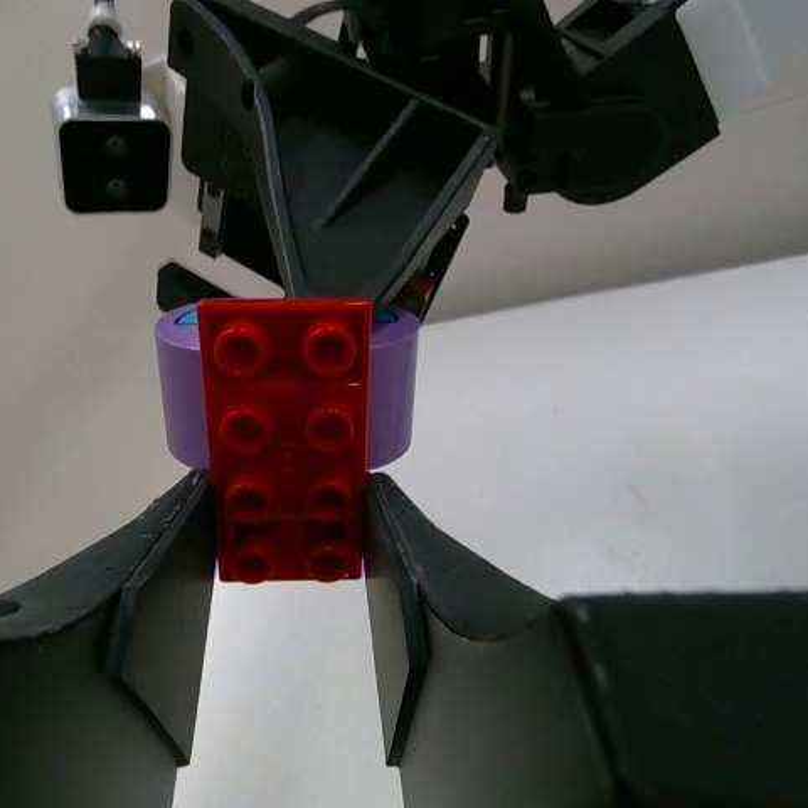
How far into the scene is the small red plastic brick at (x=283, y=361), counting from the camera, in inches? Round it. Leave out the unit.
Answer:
5
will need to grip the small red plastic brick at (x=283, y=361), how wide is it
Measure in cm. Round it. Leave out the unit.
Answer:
3
